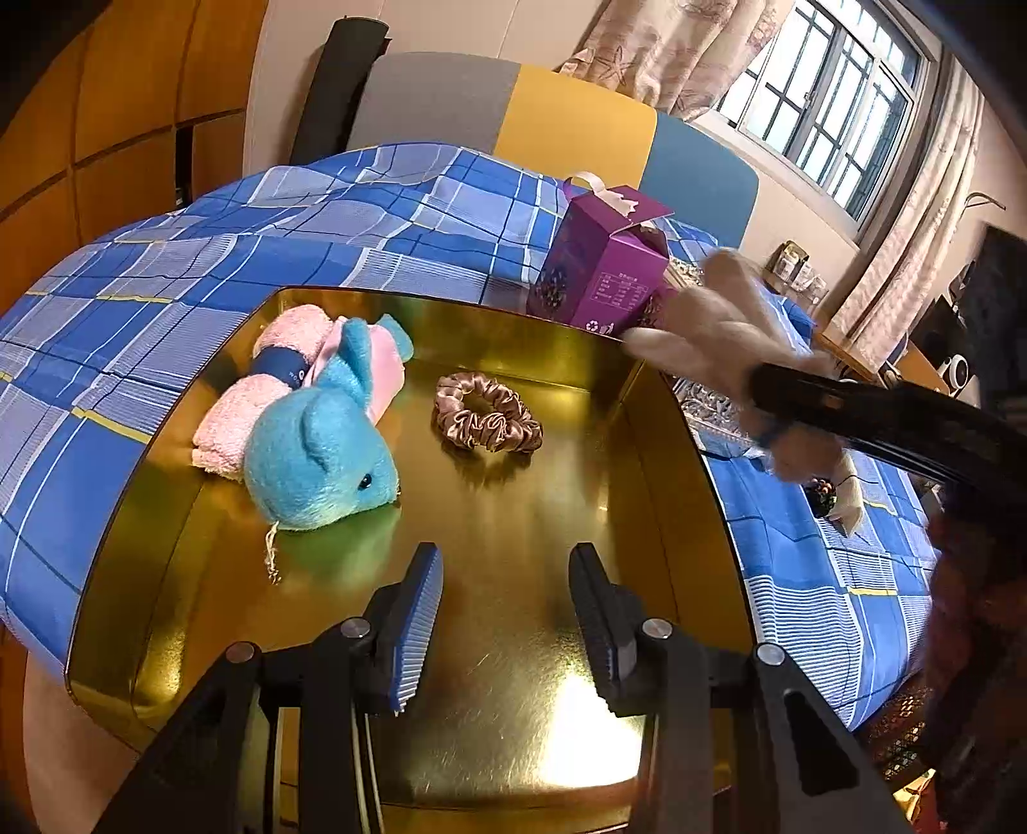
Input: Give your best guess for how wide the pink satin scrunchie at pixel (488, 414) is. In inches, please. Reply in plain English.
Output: In reality, the pink satin scrunchie at pixel (488, 414) is 2 in wide.
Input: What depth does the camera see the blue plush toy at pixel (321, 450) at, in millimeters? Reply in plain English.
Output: Seen from the camera, the blue plush toy at pixel (321, 450) lies at a depth of 136 mm.
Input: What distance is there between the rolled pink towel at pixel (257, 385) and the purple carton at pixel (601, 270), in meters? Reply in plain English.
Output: Straight-line distance, the rolled pink towel at pixel (257, 385) to the purple carton at pixel (601, 270): 0.24 m.
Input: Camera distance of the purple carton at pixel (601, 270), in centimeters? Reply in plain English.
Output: The z-distance from the camera to the purple carton at pixel (601, 270) is 26 cm.
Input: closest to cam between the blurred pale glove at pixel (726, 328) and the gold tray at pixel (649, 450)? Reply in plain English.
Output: The nearer to the camera, of the blurred pale glove at pixel (726, 328) and the gold tray at pixel (649, 450), is the blurred pale glove.
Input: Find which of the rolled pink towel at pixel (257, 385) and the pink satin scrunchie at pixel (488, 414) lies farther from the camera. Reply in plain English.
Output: Depth comparison of the rolled pink towel at pixel (257, 385) and the pink satin scrunchie at pixel (488, 414): the farther is the pink satin scrunchie.
